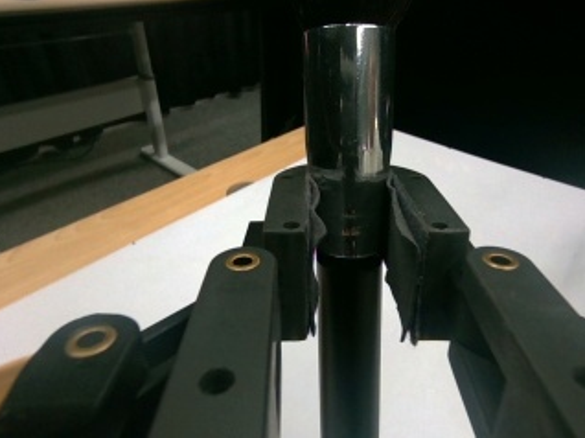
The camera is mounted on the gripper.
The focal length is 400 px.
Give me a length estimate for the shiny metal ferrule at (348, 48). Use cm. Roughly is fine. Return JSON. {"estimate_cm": 3}
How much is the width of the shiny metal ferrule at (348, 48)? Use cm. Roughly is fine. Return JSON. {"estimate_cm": 2}
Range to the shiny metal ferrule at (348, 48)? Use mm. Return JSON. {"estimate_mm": 86}
